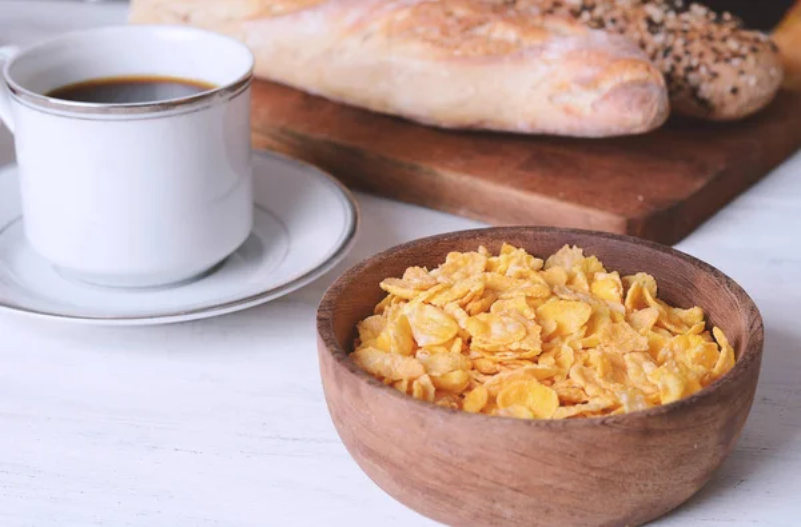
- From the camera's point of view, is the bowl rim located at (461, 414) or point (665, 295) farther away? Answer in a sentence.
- Point (665, 295) is the more distant one.
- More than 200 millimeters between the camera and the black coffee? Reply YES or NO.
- YES
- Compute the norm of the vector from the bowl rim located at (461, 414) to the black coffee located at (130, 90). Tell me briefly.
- Approximately 236 millimeters.
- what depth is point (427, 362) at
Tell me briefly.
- Somewhere near 475 millimeters.
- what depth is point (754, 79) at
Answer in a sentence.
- It's 709 millimeters away.
